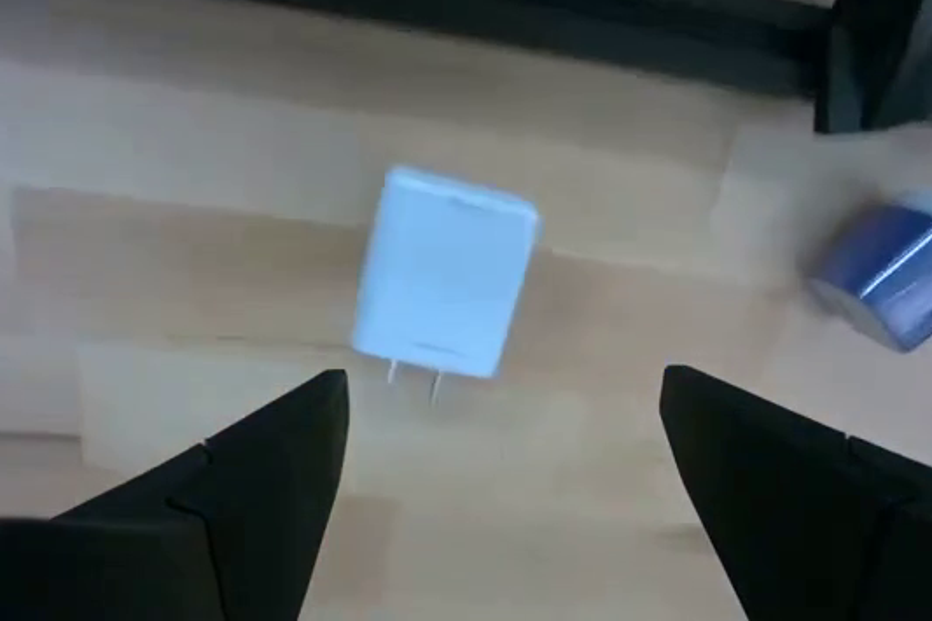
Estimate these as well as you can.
the white block located at (441, 298) grasp width = 3.7 cm.
the purple block located at (920, 270) depth from viewpoint = 14.5 cm.
depth at the white block located at (441, 298) = 13.8 cm.
the white block located at (441, 298) to the purple block located at (920, 270) straight line = 12.3 cm.
